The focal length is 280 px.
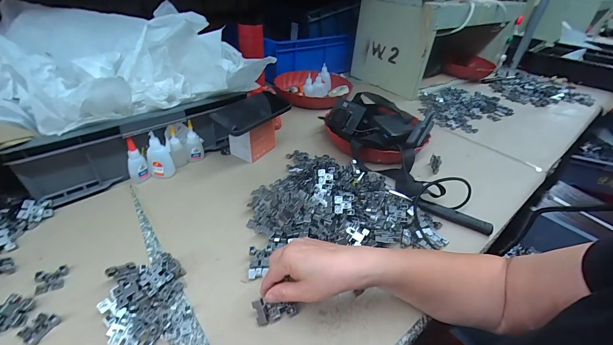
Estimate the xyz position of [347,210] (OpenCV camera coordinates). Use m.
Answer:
(0.066, 0.060, 0.451)

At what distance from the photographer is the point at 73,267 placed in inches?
15.07

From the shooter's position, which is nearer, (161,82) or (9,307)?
(9,307)

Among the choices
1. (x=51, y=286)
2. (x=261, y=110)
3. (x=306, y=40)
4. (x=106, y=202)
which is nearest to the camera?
(x=51, y=286)

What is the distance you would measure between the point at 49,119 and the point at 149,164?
6.15 inches

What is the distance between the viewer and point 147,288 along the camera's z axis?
345 millimetres

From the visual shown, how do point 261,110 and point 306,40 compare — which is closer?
point 261,110

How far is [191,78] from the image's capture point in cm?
54.6

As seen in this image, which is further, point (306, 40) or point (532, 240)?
point (306, 40)

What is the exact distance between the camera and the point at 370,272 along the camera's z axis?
29.8 centimetres

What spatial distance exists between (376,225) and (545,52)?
1.63m

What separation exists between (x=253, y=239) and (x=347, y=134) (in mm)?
323

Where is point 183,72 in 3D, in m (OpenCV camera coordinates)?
(-0.235, -0.192, 0.538)

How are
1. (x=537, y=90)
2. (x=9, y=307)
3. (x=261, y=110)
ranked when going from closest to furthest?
(x=9, y=307) → (x=261, y=110) → (x=537, y=90)

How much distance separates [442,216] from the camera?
493 mm

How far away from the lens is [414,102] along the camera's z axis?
3.122 ft

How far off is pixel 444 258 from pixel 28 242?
582 millimetres

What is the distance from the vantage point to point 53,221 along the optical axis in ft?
1.48

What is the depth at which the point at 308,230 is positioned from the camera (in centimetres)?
42.7

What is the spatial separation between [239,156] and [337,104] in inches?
10.30

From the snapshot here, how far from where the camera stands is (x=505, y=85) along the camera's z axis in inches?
44.96

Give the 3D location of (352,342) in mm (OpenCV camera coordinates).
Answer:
(53, 198, 327)

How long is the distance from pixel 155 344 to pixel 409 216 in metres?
0.41
